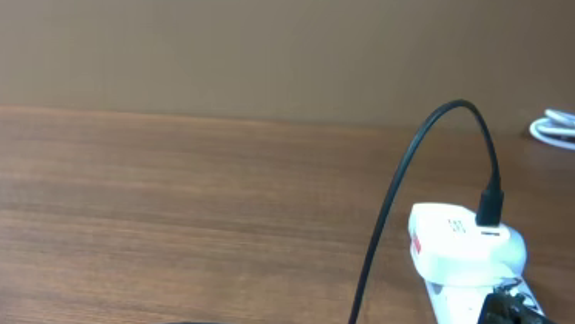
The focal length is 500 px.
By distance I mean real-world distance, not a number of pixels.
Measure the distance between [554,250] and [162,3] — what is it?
46.7cm

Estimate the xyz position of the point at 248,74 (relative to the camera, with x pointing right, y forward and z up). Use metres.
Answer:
(-0.049, 0.614, 0.108)

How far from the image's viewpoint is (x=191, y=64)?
1.991 feet

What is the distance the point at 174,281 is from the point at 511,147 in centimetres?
43.8

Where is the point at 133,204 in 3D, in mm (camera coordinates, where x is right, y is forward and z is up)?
(-143, 452, -39)

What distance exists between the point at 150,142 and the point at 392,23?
0.31 metres

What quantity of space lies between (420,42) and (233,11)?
0.727 ft

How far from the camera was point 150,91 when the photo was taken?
0.62 m

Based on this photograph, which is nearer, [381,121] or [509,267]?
[509,267]

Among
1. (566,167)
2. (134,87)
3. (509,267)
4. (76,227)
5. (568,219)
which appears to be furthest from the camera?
(134,87)

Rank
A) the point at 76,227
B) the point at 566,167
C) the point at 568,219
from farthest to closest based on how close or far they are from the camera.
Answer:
the point at 566,167 → the point at 568,219 → the point at 76,227

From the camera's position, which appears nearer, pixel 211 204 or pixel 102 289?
pixel 102 289

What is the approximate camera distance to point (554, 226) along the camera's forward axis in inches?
18.78

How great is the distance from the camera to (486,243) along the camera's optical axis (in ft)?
1.14

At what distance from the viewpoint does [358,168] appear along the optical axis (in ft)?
1.78

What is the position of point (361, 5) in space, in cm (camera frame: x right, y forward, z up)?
(8.3, 57.5, 18.0)

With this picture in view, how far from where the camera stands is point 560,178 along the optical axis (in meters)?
0.56

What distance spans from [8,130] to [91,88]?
0.373ft

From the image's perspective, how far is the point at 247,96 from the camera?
24.73 inches

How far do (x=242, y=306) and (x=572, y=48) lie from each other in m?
0.49

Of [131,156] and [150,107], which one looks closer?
[131,156]

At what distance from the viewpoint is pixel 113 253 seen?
0.39m

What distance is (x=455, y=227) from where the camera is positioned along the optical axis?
35.6 cm
